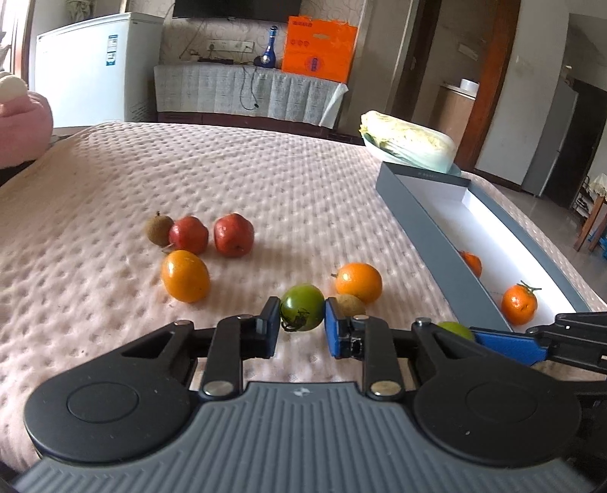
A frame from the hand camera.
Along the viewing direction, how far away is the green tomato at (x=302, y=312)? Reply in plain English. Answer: The green tomato at (x=302, y=312) sits about 14.6 centimetres away.
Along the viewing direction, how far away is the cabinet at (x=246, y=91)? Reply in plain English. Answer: The cabinet at (x=246, y=91) sits about 155.5 centimetres away.
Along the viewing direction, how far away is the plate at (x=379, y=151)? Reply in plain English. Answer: The plate at (x=379, y=151) sits about 45.6 centimetres away.
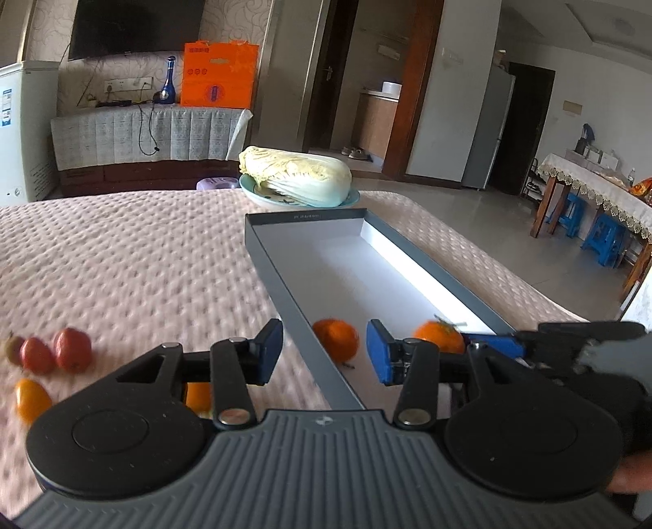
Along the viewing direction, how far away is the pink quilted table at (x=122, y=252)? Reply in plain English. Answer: The pink quilted table at (x=122, y=252) sits about 30.4 centimetres away.
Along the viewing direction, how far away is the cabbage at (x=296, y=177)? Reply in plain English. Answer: The cabbage at (x=296, y=177) sits about 47.1 centimetres away.
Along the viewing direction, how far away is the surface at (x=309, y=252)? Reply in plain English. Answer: The surface at (x=309, y=252) sits about 37.5 centimetres away.
